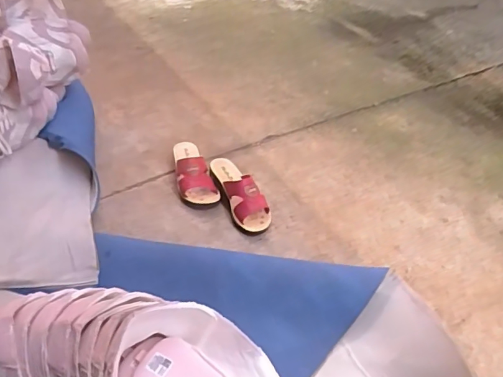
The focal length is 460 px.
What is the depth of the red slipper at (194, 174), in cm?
113.3
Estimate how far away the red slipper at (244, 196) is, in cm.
106.2
